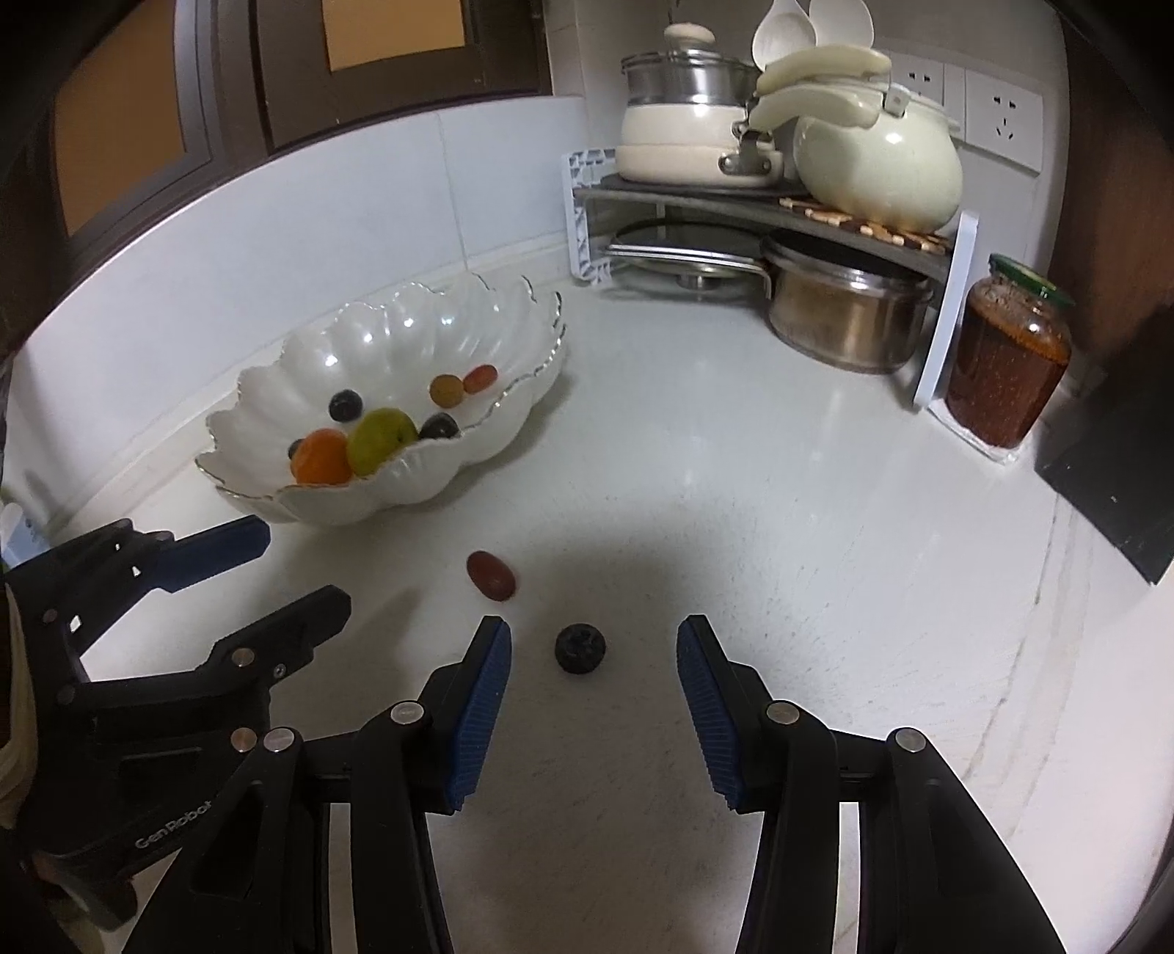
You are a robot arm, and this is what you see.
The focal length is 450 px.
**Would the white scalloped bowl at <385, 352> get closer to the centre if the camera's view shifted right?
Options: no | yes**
no

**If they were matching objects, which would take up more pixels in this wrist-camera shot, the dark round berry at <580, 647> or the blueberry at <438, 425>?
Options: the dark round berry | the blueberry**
the dark round berry

